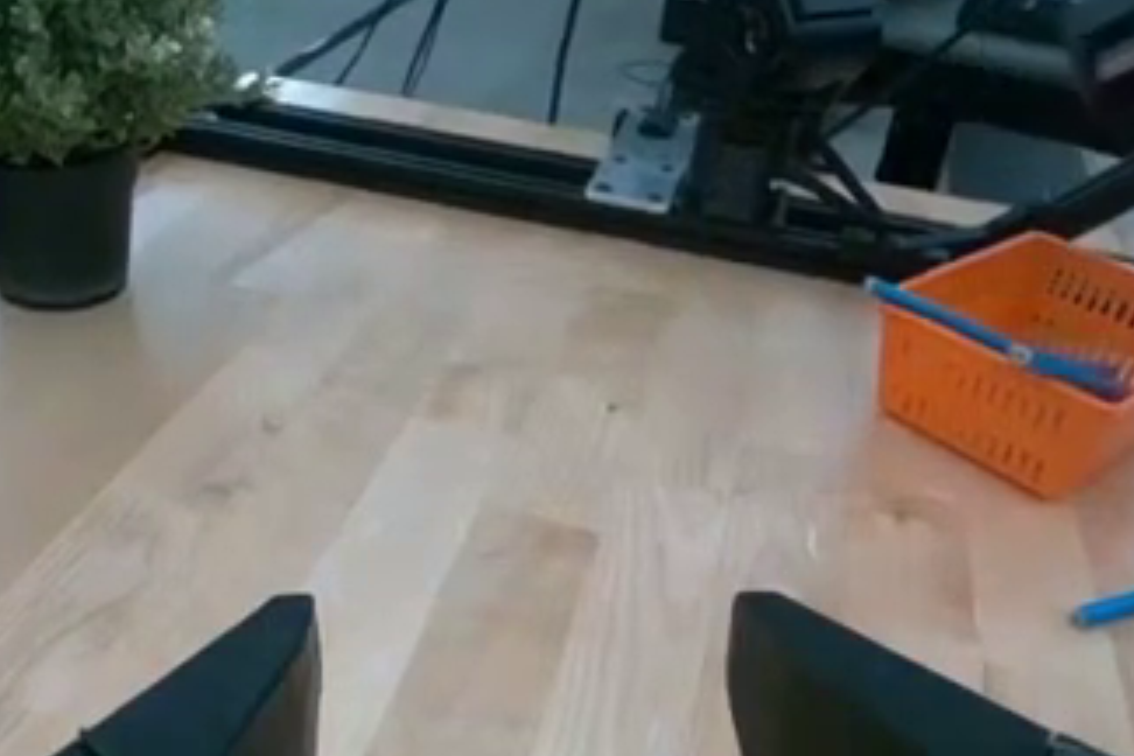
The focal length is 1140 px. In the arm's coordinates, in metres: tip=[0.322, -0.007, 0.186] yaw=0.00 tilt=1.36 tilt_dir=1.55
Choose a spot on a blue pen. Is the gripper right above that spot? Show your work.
Blue pen: at (1128, 603)
Spot straight below the gripper: below the picture
Gap right in the picture ≈ 0.268 m
Gap up in the picture ≈ 0.244 m
Picture right, in the arm's axes = (cos(yaw), sin(yaw)) = (cos(0.00), sin(0.00)) = (1.000, 0.000)
Picture up, in the arm's axes = (-sin(yaw), cos(yaw)) = (0.000, 1.000)
Move = gap right × picture right + gap up × picture up = 0.268 × (1.000, 0.000) + 0.244 × (0.000, 1.000) = (0.268, 0.244) m
Target = tip + move = (0.322, -0.007) + (0.268, 0.244) = (0.590, 0.237) m
Length of the move = √(0.268² + 0.244²) = 0.362 m
Lined up (within 0.02 m)? 0.362 ≥ 0.02, so no
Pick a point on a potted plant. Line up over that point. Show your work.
Potted plant: at (22, 40)
Spot straight below the gripper: below the picture
Gap right in the picture ≈ -0.167 m
Gap up in the picture ≈ 0.375 m
Picture right, in the arm's axes = (cos(yaw), sin(yaw)) = (cos(0.00), sin(0.00)) = (1.000, 0.000)
Picture up, in the arm's axes = (-sin(yaw), cos(yaw)) = (0.000, 1.000)
Move = gap right × picture right + gap up × picture up = -0.167 × (1.000, 0.000) + 0.375 × (0.000, 1.000) = (-0.167, 0.375) m
Target = tip + move = (0.322, -0.007) + (-0.167, 0.375) = (0.155, 0.368) m
Length of the move = √((-0.167)² + 0.375²) = 0.411 m
Lined up before moving (within 0.02 m)? 0.411 ≥ 0.02, so no
